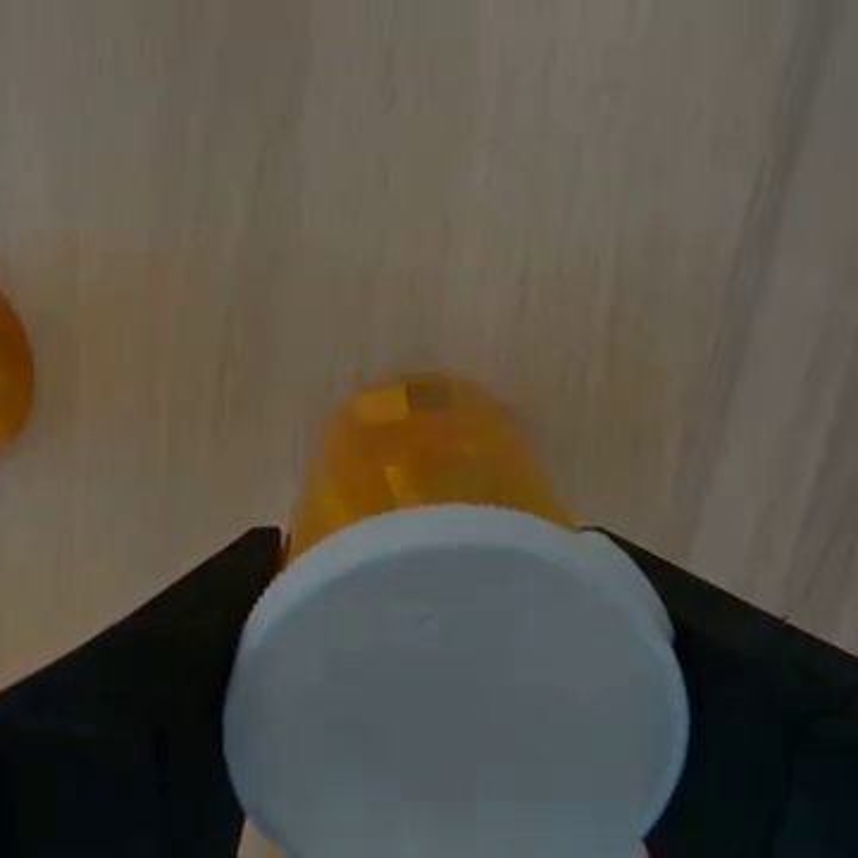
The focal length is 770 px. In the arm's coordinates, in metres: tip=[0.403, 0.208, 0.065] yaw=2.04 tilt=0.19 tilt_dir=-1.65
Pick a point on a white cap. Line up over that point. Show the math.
White cap: pixel (461, 716)
Spot straight below the gripper: (438, 570)
Gap right in the picture: about 0.005 m
Gap up in the picture: about 0.003 m
Picture right, in the arm's axes = (cos(yaw), sin(yaw)) = (cos(2.04), sin(2.04)) = (-0.452, 0.892)
Picture up, in the arm's axes = (-sin(yaw), cos(yaw)) = (-0.892, -0.452)
Move = gap right * picture right + gap up * picture up = 0.005 * (-0.452, 0.892) + 0.003 * (-0.892, -0.452) = (-0.005, 0.003) m
Target = tip + move = (0.403, 0.208) + (-0.005, 0.003) = (0.398, 0.211) m
Distance to move = sqrt((-0.005)^2 + 0.003^2) = 0.006 m
Lined up before moving (within 0.02 m)? 0.006 < 0.02, so yes
